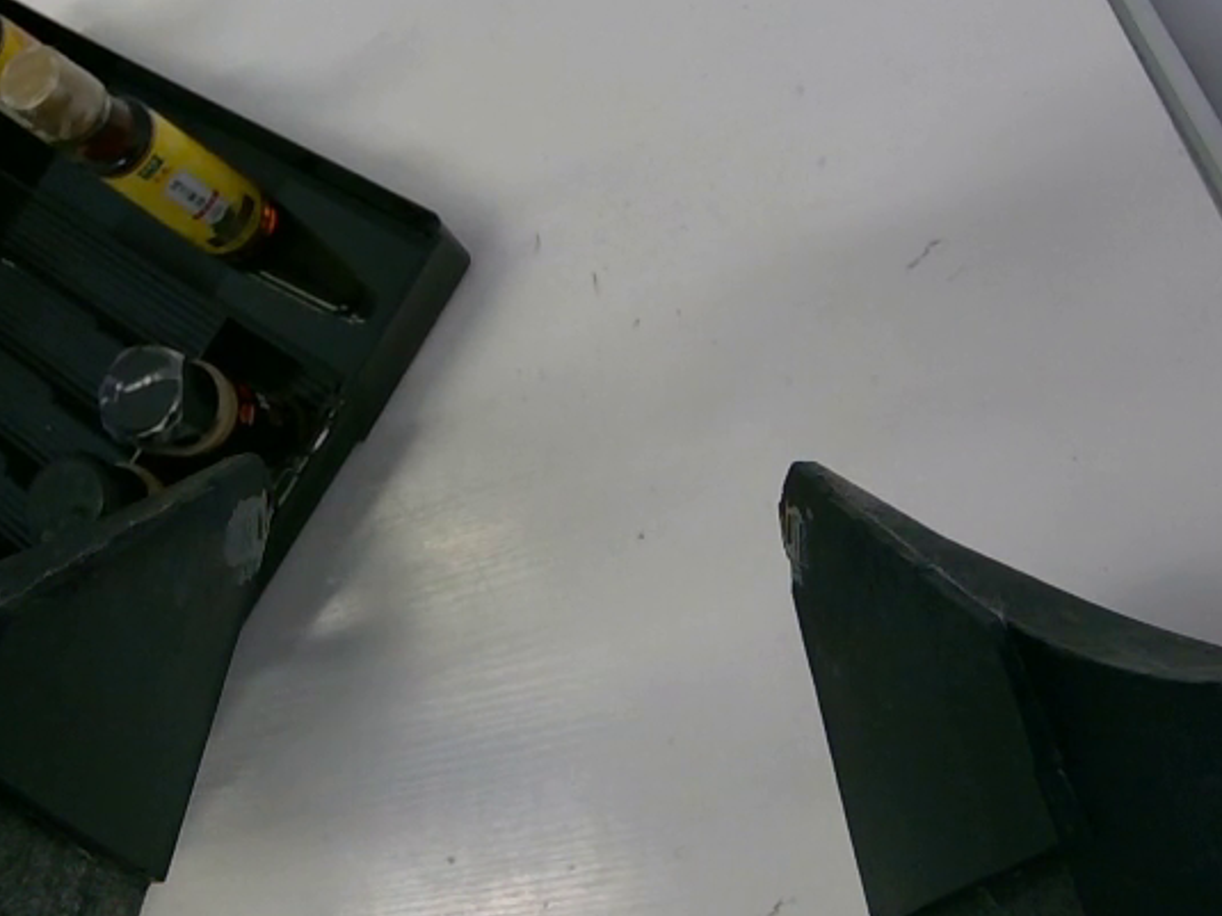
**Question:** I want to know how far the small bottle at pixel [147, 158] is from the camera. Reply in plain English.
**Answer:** The small bottle at pixel [147, 158] lies at roughly 387 millimeters from the camera.

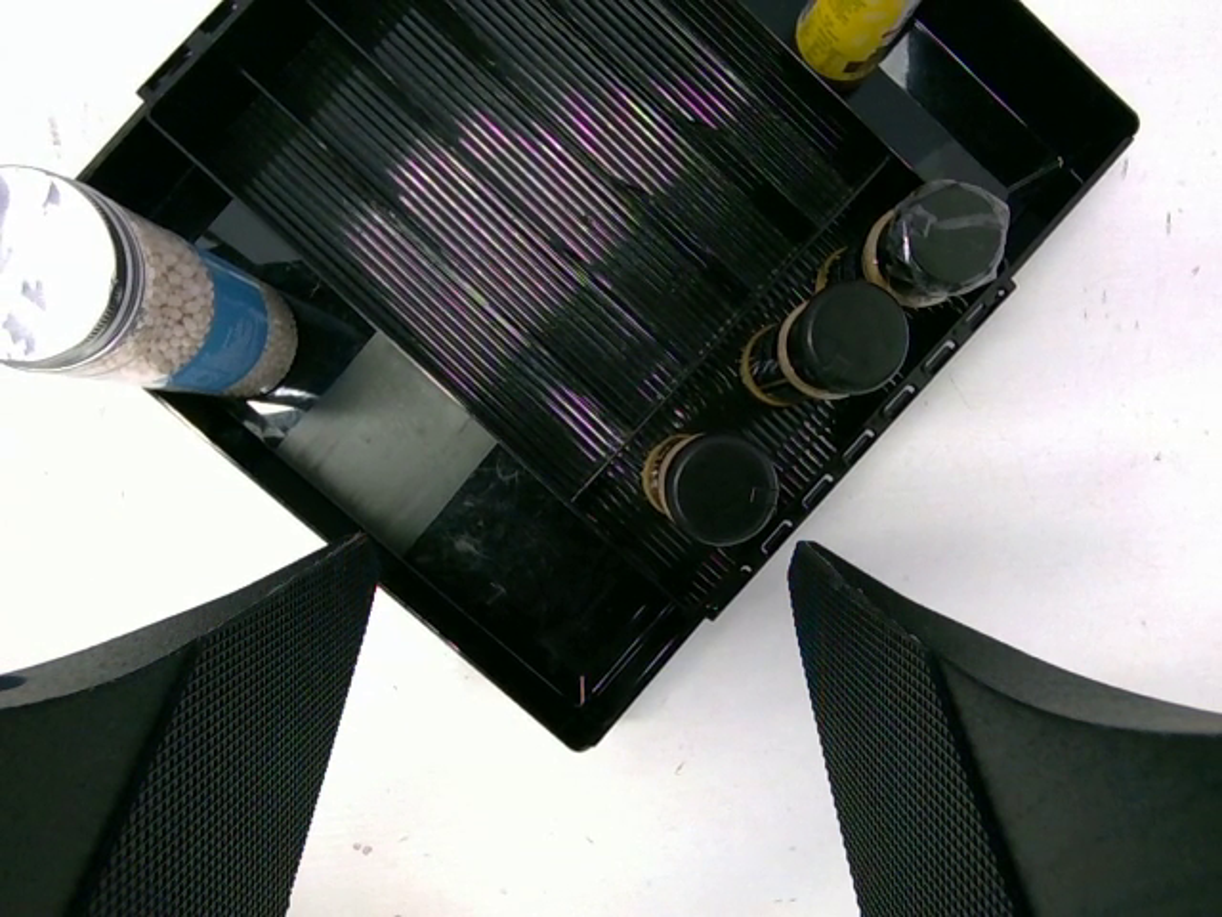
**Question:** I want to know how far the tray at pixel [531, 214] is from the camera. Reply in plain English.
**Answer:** The tray at pixel [531, 214] lies at roughly 360 millimeters from the camera.

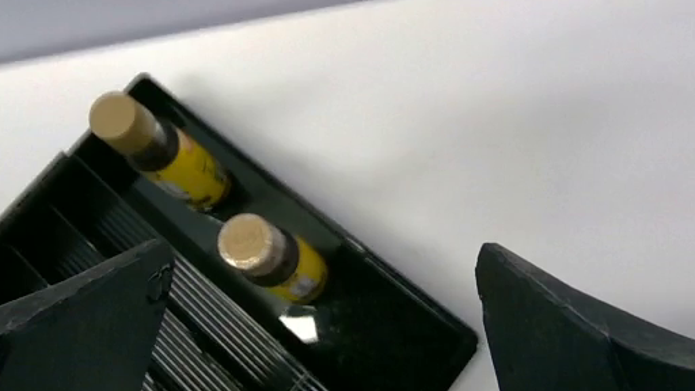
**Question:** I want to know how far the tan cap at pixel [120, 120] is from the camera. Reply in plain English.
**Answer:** The tan cap at pixel [120, 120] lies at roughly 293 millimeters from the camera.

